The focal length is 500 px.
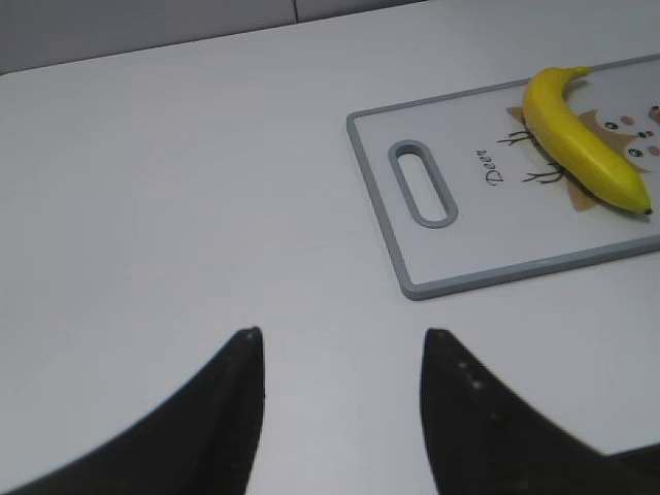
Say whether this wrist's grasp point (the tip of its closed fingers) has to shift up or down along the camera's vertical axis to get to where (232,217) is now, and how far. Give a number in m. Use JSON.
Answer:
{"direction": "up", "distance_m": 0.046}

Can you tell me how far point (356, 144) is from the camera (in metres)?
0.494

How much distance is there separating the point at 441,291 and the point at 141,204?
28.3 centimetres

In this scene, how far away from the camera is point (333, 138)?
1.671 ft

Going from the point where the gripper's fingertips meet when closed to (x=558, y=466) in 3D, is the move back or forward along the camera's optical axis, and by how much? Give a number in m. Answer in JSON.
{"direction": "back", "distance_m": 0.054}

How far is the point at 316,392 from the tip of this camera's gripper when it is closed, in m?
0.241

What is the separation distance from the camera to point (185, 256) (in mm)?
430

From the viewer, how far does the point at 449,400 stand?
10.6 cm

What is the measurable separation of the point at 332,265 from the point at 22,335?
0.245 metres

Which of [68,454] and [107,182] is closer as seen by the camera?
[68,454]

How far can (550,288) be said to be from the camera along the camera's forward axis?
1.262 feet

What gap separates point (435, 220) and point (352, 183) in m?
0.087

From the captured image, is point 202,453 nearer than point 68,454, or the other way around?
point 202,453

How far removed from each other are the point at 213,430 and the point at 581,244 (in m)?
0.378

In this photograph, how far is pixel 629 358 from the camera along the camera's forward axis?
346 mm

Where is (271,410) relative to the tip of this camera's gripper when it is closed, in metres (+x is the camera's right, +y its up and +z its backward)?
(-0.043, -0.088, -0.221)

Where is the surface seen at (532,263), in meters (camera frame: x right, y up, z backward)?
(0.154, -0.024, -0.392)

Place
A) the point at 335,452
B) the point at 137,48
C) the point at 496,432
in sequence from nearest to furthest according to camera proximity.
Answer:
1. the point at 496,432
2. the point at 335,452
3. the point at 137,48

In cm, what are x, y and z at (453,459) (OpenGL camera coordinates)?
(2.5, -4.6, -10.4)

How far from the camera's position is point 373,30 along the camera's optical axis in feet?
2.063

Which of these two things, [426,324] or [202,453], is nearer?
[202,453]

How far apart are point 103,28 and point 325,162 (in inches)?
13.79

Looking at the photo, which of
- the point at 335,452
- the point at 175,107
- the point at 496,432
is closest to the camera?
the point at 496,432

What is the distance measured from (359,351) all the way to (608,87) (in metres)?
0.380

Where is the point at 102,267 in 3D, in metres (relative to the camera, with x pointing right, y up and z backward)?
(-0.194, -0.030, -0.429)

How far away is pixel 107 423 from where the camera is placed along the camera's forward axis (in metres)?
0.345

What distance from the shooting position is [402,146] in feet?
1.592
